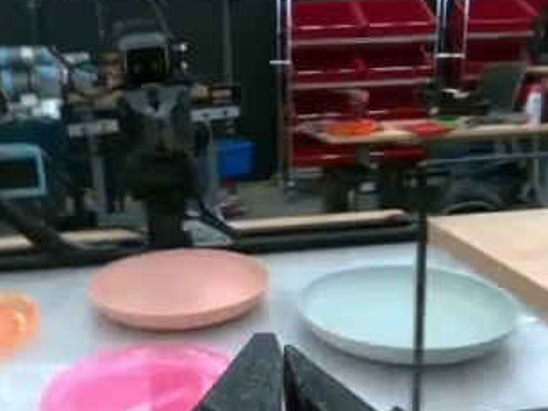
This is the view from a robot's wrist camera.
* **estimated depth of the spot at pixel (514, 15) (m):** 4.6
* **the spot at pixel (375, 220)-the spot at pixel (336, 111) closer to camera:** spot at pixel (375, 220)
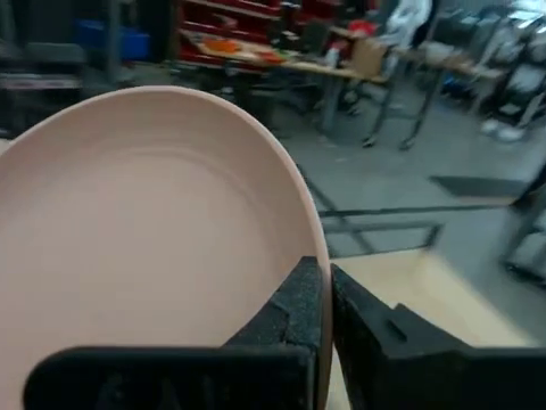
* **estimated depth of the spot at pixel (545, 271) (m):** 2.4
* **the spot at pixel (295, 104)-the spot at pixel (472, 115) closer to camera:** spot at pixel (295, 104)
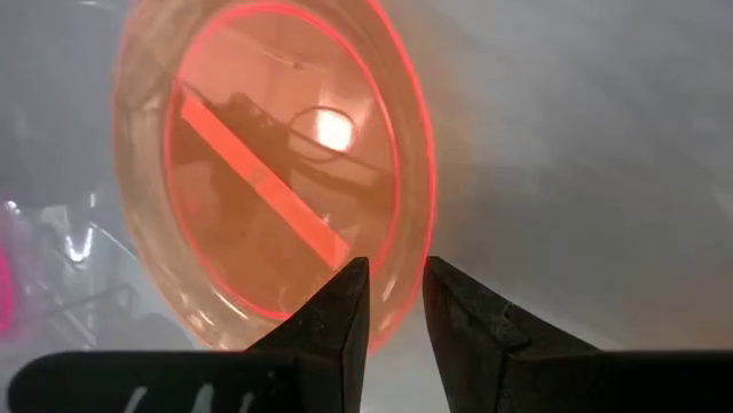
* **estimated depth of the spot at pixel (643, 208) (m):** 0.1
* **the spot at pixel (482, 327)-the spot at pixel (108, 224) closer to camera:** spot at pixel (482, 327)
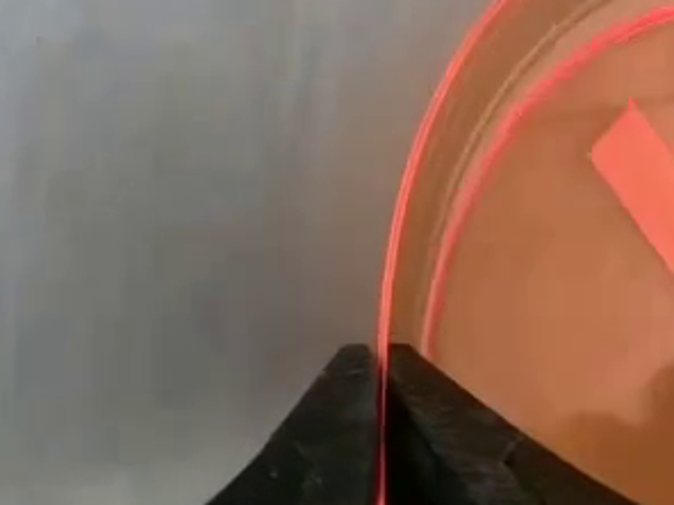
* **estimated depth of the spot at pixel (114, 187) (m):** 0.1
